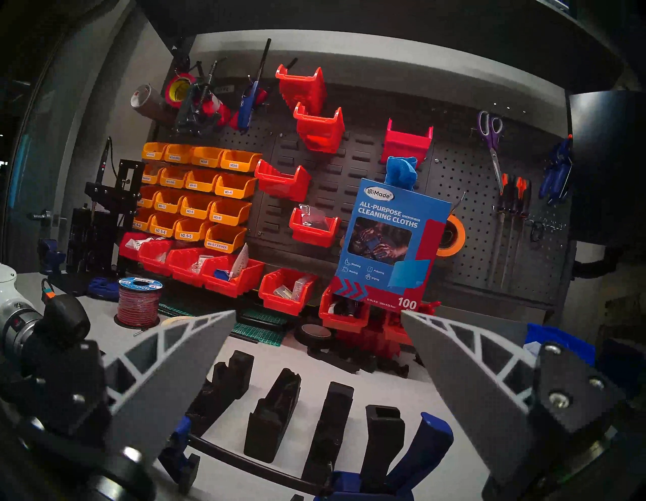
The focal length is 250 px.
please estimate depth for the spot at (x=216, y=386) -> 28.5 cm
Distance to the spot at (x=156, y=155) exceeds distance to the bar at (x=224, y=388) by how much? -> 40.6 cm
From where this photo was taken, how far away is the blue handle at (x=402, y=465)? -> 16.6 cm
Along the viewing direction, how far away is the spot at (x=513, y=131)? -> 61.4 cm
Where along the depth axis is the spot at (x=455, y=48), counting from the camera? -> 61.9 cm
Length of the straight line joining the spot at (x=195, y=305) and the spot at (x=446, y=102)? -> 92.5 cm
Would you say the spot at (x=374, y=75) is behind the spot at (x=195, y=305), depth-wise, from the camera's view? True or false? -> true
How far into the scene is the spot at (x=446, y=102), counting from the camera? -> 64.5 cm
